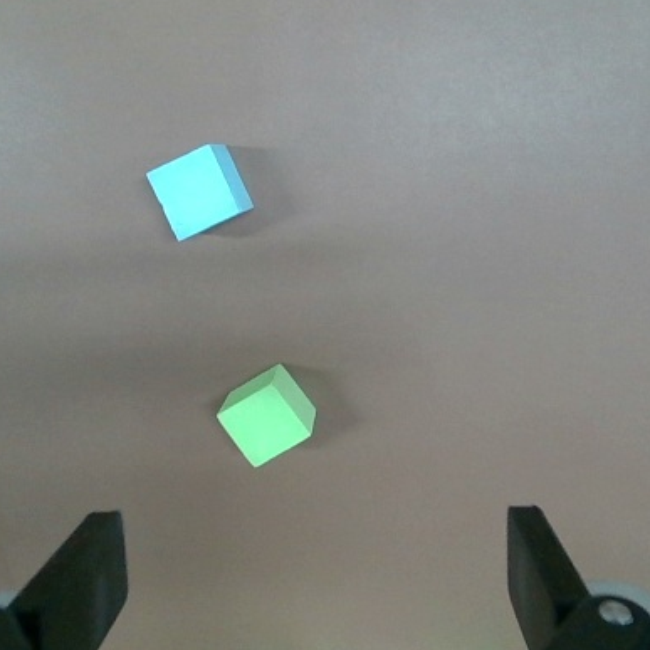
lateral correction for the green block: Left by 0.068 m
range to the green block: 0.562 m
